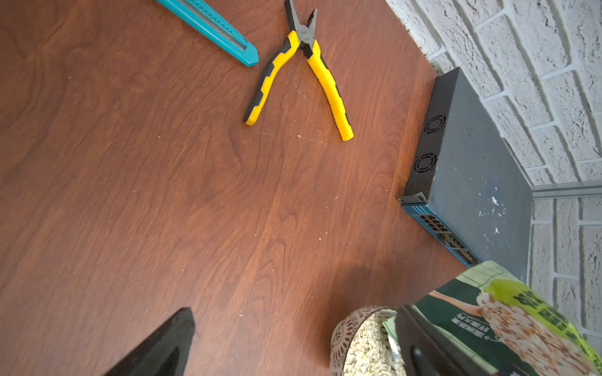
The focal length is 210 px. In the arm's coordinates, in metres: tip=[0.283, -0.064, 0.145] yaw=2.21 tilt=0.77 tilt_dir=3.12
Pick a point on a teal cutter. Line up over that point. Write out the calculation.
Teal cutter: pixel (222, 35)
Spot straight below the gripper: (228, 262)
Error right in the image ≈ -0.016 m
Error up in the image ≈ 0.211 m
Image right, in the arm's axes = (cos(yaw), sin(yaw)) = (cos(2.21), sin(2.21)) = (-0.597, 0.803)
Image up, in the arm's axes = (-sin(yaw), cos(yaw)) = (-0.803, -0.597)
Move = error right × image right + error up × image up = -0.016 × (-0.597, 0.803) + 0.211 × (-0.803, -0.597) = (-0.160, -0.139) m
Target = tip + move = (0.283, -0.064) + (-0.160, -0.139) = (0.123, -0.203) m
Length of the move = √((-0.160)² + (-0.139)²) = 0.212 m
Lined up before moving (within 0.02 m)? 0.212 ≥ 0.02, so no
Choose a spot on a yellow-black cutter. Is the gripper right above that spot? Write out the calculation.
Yellow-black cutter: pixel (299, 39)
Spot straight below the gripper: (228, 262)
Error right in the image ≈ 0.070 m
Error up in the image ≈ 0.241 m
Image right, in the arm's axes = (cos(yaw), sin(yaw)) = (cos(2.21), sin(2.21)) = (-0.597, 0.803)
Image up, in the arm's axes = (-sin(yaw), cos(yaw)) = (-0.803, -0.597)
Move = error right × image right + error up × image up = 0.070 × (-0.597, 0.803) + 0.241 × (-0.803, -0.597) = (-0.235, -0.088) m
Target = tip + move = (0.283, -0.064) + (-0.235, -0.088) = (0.048, -0.152) m
Length of the move = √((-0.235)² + (-0.088)²) = 0.251 m
Lined up (within 0.02 m)? 0.251 ≥ 0.02, so no
